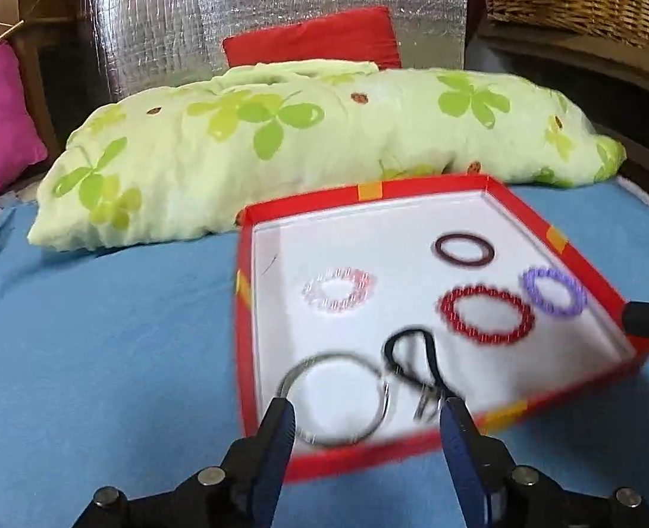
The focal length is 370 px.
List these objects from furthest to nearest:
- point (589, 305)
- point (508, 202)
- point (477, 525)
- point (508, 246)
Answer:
1. point (508, 202)
2. point (508, 246)
3. point (589, 305)
4. point (477, 525)

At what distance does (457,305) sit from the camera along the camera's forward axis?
0.25 metres

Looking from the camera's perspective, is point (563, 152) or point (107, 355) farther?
point (563, 152)

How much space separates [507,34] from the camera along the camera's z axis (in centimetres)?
69.7

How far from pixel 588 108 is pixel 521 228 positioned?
2.675ft

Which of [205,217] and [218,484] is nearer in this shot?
[218,484]

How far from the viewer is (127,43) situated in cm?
73.2

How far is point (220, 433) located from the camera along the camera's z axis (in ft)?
0.64

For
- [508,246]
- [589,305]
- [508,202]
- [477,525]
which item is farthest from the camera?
[508,202]

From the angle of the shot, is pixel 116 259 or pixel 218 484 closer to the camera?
pixel 218 484

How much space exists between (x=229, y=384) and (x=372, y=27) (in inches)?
34.67

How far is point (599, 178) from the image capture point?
0.42 m

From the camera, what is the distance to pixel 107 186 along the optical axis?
337mm

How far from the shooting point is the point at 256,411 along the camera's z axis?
7.45 inches

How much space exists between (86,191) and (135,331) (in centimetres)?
18.4

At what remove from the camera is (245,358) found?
0.21 m

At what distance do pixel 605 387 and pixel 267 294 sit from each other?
25.8cm

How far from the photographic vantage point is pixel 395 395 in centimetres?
19.6

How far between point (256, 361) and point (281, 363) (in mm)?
16

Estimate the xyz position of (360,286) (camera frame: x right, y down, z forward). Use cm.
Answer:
(2.7, 1.7, 27.7)

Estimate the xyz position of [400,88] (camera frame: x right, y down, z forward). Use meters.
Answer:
(0.079, -0.200, 0.371)

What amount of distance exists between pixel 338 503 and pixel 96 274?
353mm

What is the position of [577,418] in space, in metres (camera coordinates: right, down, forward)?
(0.152, 0.089, 0.166)
